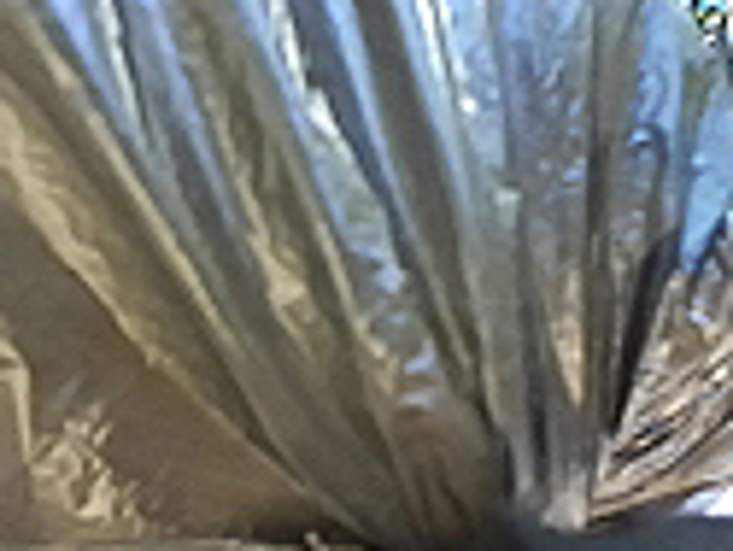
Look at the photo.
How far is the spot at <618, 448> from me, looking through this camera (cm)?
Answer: Estimated at 14.1 centimeters.
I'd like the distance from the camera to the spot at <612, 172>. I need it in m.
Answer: Depth: 0.131 meters.
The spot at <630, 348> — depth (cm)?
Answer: The camera is 13.5 centimeters from the spot at <630, 348>.
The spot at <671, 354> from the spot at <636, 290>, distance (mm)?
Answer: That's roughly 20 millimeters.
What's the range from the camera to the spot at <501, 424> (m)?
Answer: Its depth is about 0.129 meters.
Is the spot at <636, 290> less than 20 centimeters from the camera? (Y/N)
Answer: Y.
